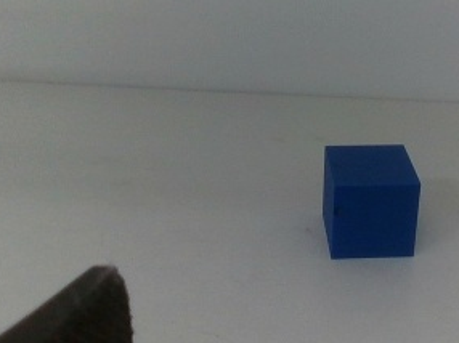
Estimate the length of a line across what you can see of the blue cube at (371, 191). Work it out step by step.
Physical size ≈ 6.8 cm
Opposite edges: (371, 145), (371, 257)
Apparent size = 257 − 145 = 112 px
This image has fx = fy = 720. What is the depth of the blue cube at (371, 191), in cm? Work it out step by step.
Distance from the camera = focal length × physical size ÷ apparent size = 720 × 6.8 ÷ 112 = 43.7 cm
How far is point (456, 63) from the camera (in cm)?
64.6
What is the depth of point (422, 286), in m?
0.409
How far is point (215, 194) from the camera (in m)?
0.497
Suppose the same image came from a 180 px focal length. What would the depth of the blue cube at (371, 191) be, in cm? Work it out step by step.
Distance from the camera = focal length × physical size ÷ apparent size = 180 × 6.8 ÷ 112 = 10.9 cm
